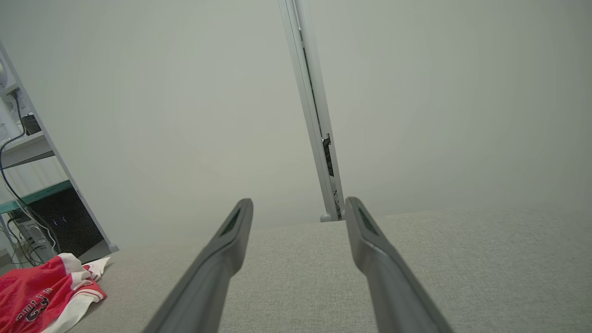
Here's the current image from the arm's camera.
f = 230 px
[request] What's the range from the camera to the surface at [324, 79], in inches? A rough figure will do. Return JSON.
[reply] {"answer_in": 25}
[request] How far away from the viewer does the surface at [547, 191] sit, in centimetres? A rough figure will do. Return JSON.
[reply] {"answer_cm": 62}
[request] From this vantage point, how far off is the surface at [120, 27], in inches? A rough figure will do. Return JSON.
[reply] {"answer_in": 25}
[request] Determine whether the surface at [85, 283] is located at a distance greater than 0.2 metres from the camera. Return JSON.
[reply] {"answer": true}
